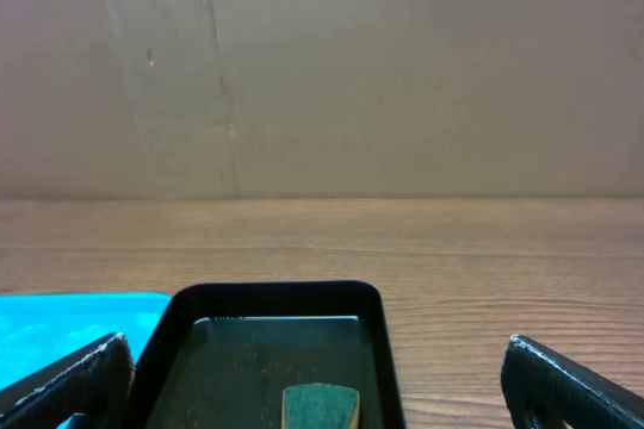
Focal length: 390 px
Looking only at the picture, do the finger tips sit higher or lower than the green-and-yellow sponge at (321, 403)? higher
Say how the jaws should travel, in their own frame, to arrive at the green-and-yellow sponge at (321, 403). 0.4 cm to the right / 15.3 cm down / 11.1 cm forward
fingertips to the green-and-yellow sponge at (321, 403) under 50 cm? yes
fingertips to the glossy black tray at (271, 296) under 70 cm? yes
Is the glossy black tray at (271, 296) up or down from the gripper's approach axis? down
